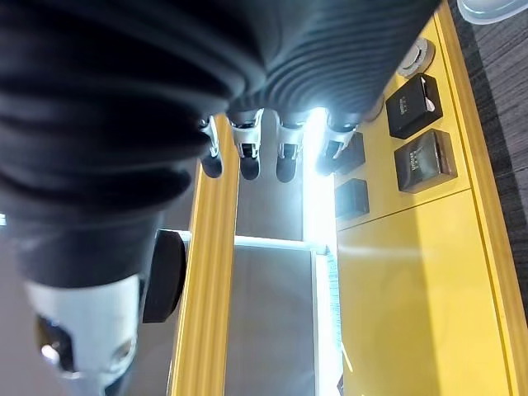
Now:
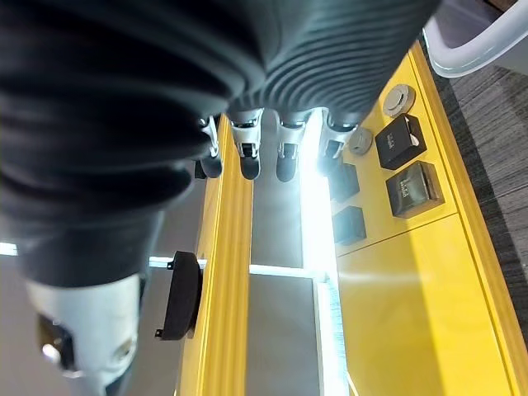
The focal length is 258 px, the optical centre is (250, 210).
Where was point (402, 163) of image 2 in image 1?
[413, 131]
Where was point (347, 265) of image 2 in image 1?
[347, 239]
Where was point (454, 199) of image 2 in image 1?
[469, 173]
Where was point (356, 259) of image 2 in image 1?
[357, 234]
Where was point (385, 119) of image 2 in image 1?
[399, 79]
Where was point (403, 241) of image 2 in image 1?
[408, 217]
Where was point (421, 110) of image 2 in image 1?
[441, 70]
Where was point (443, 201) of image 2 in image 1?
[455, 175]
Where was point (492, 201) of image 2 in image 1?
[508, 175]
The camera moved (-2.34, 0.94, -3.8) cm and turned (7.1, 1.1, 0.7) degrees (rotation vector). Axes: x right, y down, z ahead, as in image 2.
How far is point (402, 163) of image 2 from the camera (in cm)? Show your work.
Match in image 1: (413, 131)
Lens distortion: small
Without the rotation = (413, 131) rotated by (-7.1, -1.1, -0.7) degrees = (401, 164)
Shift in x = 401 - 402 = -1 px, too small to triangulate
Estimated depth ~ 62.1 cm
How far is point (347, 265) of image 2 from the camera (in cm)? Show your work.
Match in image 1: (347, 239)
Lens distortion: small
Without the rotation = (347, 239) rotated by (-7.1, -1.1, -0.7) degrees = (344, 270)
Shift in y = 270 - 265 = 5 px, too small to triangulate
Estimated depth ~ 79.1 cm
